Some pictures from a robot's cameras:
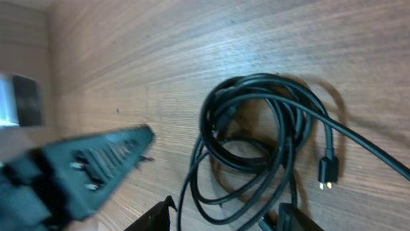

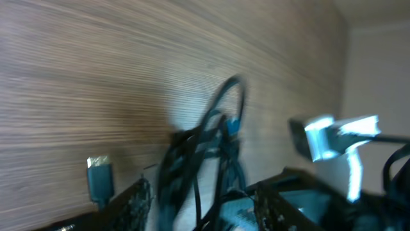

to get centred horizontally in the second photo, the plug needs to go right.
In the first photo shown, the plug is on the right.
